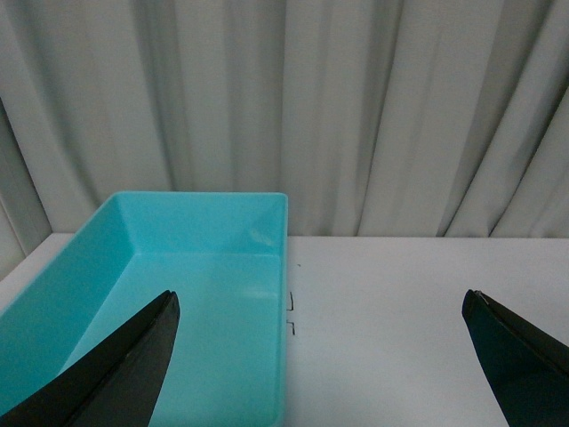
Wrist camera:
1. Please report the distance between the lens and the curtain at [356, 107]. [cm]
45.5 cm
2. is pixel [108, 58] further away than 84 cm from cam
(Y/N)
N
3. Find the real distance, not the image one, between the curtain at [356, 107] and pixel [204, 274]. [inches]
11.9 in
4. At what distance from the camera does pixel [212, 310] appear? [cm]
43.5 cm
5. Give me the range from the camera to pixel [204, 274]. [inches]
19.4 in
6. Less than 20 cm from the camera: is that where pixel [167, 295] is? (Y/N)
Y
